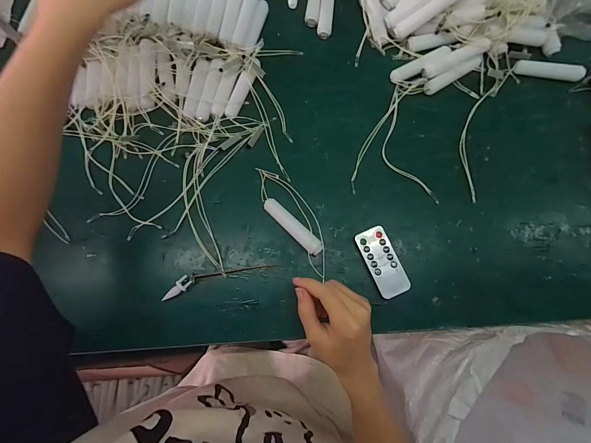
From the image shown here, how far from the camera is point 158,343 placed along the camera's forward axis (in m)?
0.35

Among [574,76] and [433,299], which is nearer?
[433,299]

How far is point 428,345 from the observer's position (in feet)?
1.44

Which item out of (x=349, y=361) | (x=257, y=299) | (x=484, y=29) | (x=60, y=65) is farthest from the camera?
(x=484, y=29)

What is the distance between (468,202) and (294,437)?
1.173 feet

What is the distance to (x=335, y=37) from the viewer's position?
44.5 cm

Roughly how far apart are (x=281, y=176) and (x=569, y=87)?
0.43 m

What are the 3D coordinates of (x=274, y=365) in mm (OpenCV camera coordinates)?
(-43, 288, 601)

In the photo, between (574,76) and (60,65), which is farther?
(574,76)

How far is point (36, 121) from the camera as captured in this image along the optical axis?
24.3 cm

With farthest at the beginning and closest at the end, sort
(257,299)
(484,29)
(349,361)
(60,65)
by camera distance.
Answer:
(484,29) > (257,299) > (349,361) > (60,65)

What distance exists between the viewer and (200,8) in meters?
0.41

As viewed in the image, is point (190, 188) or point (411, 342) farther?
point (411, 342)

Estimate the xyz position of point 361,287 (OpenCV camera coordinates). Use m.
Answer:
(0.081, 0.081, 0.368)

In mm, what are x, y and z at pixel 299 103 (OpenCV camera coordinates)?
(6, -163, 417)

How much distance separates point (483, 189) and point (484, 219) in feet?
0.13

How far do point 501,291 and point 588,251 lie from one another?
0.13m

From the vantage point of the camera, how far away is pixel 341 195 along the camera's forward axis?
1.273ft

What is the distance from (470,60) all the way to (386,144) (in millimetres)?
166

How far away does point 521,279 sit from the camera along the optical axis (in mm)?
375

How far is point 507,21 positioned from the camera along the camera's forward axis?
1.290ft

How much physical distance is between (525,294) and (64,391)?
19.86 inches

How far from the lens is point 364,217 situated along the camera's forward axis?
382 millimetres
